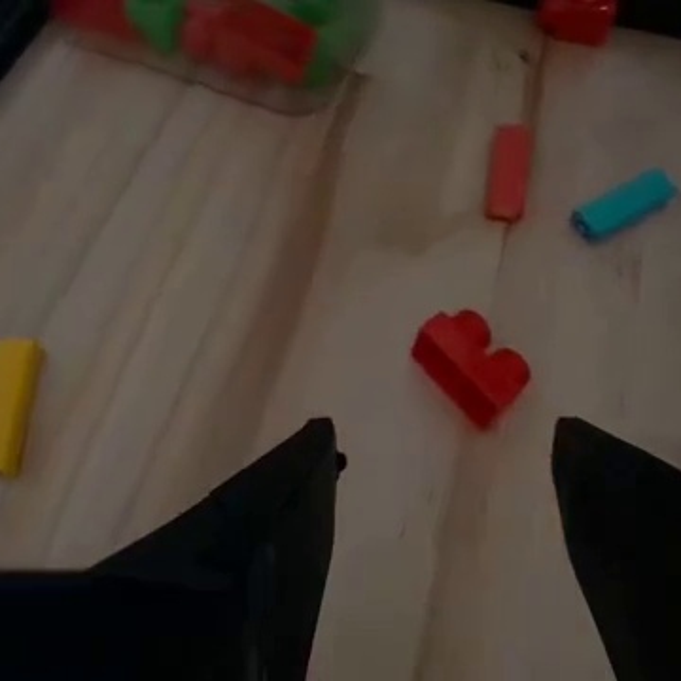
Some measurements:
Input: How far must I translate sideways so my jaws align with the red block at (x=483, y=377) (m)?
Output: 0.035 m right
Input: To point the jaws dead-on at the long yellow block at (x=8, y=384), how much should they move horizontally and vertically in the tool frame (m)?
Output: 0.224 m left; 0.078 m down
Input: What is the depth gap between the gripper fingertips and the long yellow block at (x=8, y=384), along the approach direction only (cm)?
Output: 20.7 cm
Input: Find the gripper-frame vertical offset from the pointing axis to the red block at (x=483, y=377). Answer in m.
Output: 0.072 m down
